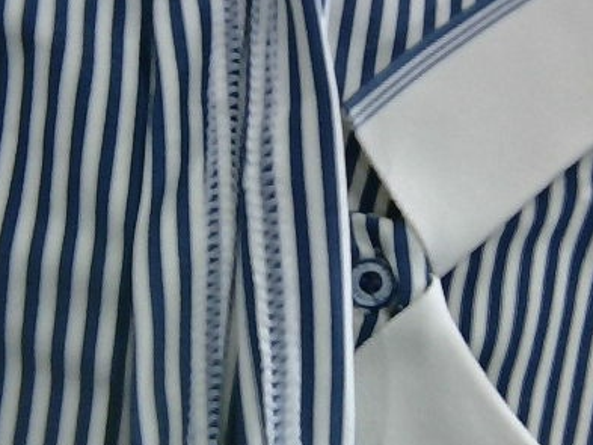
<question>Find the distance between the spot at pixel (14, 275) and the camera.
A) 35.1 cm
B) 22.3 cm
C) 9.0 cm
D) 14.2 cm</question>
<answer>D) 14.2 cm</answer>
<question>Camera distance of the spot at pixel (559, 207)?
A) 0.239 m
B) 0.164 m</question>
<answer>B) 0.164 m</answer>
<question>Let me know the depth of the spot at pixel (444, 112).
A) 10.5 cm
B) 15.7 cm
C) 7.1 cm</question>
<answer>B) 15.7 cm</answer>
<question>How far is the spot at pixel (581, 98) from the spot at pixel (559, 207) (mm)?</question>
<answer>25 mm</answer>
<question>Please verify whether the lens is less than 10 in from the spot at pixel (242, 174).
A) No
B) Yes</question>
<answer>B) Yes</answer>
